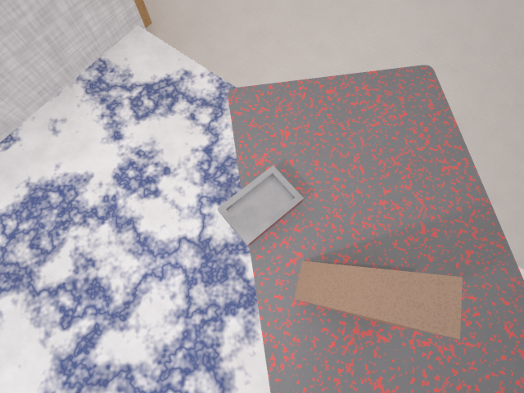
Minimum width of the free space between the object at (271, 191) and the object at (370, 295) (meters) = 0.059
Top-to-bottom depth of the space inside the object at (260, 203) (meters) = 0.008
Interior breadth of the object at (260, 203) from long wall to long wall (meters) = 0.046
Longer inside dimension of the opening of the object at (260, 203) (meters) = 0.080
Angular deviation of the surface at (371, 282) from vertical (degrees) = 40
